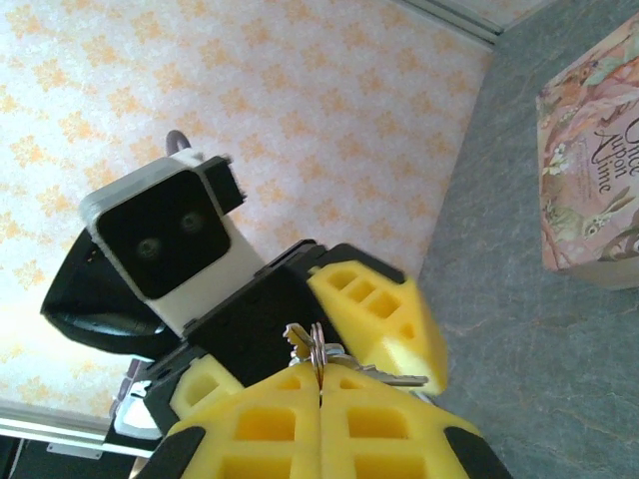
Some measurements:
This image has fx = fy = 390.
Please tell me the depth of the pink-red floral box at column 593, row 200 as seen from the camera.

363 millimeters

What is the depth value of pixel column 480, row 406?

537 millimeters

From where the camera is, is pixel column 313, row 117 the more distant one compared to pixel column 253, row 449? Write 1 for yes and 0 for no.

1

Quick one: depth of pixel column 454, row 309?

662 millimeters

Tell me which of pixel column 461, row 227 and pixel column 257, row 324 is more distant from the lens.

pixel column 461, row 227

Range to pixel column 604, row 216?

347 millimeters

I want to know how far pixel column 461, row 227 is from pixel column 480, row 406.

313 millimeters

